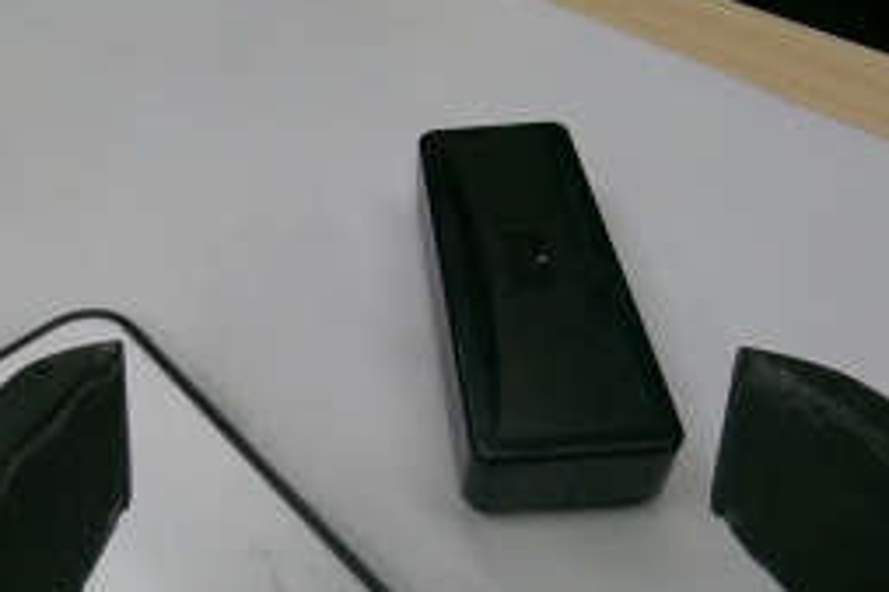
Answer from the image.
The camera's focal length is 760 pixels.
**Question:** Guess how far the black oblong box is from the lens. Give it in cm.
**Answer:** Around 19.8 centimetres.

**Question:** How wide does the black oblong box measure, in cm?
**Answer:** Something like 4.9 centimetres.

